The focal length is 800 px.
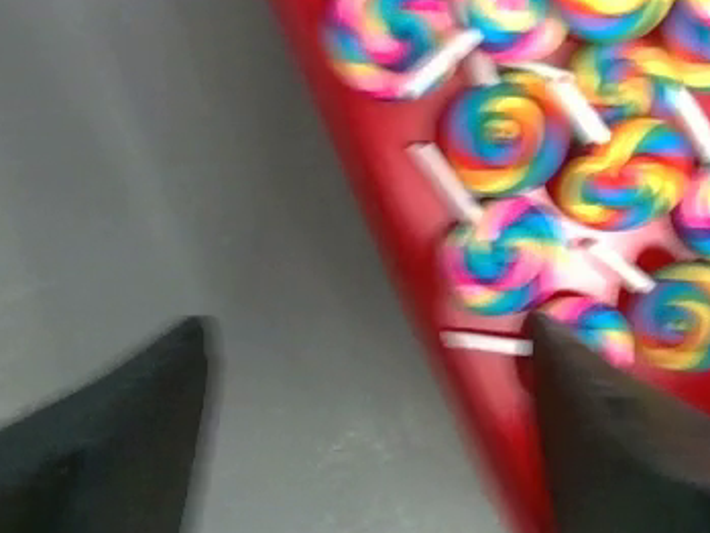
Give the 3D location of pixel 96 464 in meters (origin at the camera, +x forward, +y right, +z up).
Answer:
(0.090, -0.029, -0.022)

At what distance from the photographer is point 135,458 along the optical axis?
103 mm

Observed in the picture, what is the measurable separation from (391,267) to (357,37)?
5.1 centimetres

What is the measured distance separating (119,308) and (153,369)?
0.202 feet

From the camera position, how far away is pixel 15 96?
0.160 meters

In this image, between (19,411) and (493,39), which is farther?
(19,411)

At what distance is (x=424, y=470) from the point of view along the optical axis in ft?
0.620

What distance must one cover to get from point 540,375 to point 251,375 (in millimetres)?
70

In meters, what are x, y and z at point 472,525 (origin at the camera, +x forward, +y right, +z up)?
(0.194, 0.028, -0.062)

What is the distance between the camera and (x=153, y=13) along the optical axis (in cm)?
15.9

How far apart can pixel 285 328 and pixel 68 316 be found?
47mm

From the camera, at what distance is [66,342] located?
0.173 m

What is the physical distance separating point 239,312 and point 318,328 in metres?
0.018

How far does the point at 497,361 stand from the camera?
175 mm

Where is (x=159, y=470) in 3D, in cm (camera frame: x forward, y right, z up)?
(11.4, -2.8, -2.9)

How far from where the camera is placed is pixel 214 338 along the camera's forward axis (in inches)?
6.93

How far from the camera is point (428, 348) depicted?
0.595ft

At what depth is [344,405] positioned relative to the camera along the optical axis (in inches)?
7.21

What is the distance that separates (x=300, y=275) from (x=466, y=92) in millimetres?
53
